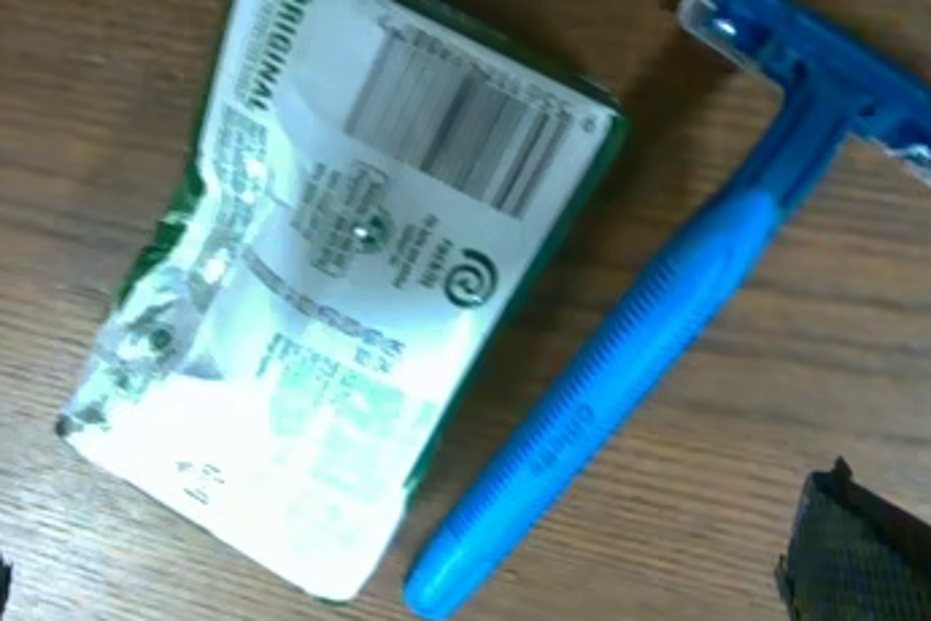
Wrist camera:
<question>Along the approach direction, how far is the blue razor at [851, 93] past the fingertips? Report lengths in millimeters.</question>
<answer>I'd say 38 millimeters.</answer>
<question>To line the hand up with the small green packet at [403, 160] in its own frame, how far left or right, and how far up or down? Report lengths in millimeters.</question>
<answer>The gripper should go 1 millimeter to the right and 29 millimeters up.</answer>
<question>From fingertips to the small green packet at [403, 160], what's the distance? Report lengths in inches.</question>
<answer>roughly 1.7 inches</answer>
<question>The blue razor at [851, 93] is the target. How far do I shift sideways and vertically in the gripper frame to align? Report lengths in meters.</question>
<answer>The sideways and vertical offset from the gripper's axis to the blue razor at [851, 93] is 0.059 meters to the right and 0.037 meters up.</answer>
